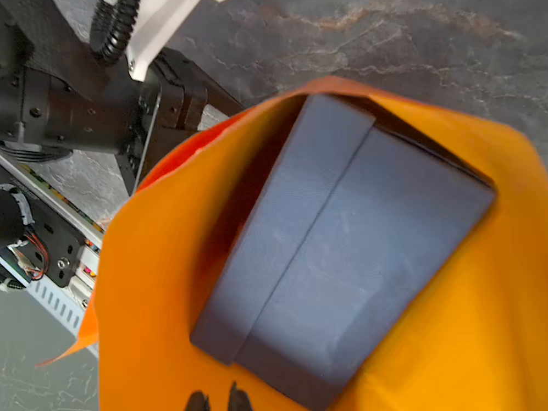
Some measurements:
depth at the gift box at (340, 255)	0.15m.
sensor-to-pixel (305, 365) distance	0.17m.
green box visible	No.
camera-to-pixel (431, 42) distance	0.26m.
